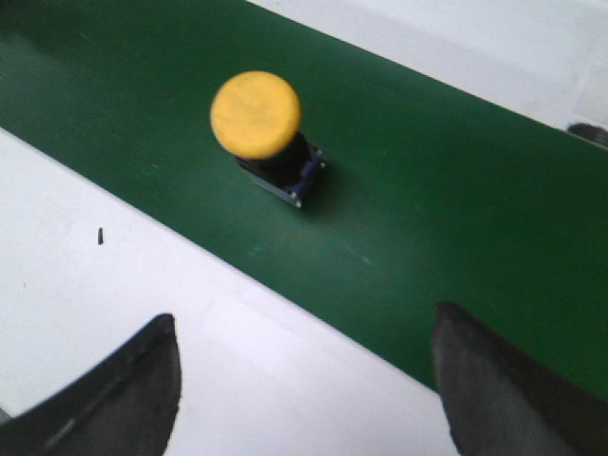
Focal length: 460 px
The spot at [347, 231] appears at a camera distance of 25 cm.
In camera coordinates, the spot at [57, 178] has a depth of 36 cm.
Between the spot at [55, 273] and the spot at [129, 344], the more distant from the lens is the spot at [55, 273].
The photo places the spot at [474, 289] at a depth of 23 cm.
